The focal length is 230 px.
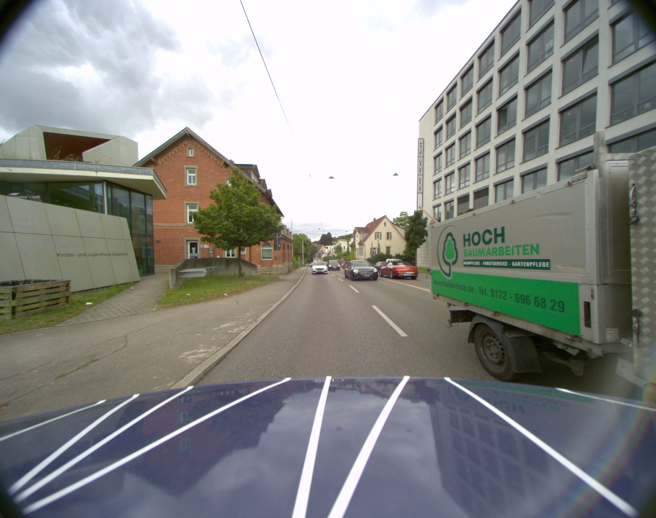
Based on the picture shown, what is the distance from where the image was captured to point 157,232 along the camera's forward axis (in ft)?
68.4

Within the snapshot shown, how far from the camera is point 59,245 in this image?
7961mm

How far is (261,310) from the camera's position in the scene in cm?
772

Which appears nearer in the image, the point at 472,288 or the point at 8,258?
the point at 472,288

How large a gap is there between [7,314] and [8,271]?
6.92 ft

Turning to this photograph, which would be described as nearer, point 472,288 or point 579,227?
point 579,227

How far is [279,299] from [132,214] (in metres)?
9.51

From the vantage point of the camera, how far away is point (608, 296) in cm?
161

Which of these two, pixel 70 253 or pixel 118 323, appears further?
pixel 70 253

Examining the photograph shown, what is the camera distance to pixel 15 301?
216 inches

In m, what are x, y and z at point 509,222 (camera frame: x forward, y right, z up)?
(2.41, 1.89, 0.41)

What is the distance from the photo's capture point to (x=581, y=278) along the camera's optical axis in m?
1.82

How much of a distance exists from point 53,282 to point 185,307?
4.30 meters

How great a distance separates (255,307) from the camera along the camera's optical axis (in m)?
8.06

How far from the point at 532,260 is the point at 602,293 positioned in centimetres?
57

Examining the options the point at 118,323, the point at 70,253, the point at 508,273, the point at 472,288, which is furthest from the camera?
the point at 70,253

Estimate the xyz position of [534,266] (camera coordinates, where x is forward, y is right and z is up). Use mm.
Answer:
(2137, 1906, -44)

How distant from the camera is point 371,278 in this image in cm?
1739

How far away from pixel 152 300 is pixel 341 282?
1032 centimetres

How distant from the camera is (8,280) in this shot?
6461mm

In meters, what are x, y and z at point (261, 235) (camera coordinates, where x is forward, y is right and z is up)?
(13.93, -4.12, 1.59)

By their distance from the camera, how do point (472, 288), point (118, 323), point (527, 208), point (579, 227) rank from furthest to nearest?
1. point (118, 323)
2. point (472, 288)
3. point (527, 208)
4. point (579, 227)

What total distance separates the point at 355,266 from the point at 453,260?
47.9ft
